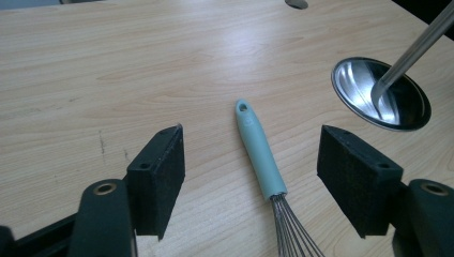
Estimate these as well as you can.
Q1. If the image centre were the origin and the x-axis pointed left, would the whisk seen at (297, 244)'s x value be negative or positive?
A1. Negative.

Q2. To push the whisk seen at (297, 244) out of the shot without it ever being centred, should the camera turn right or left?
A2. Left.

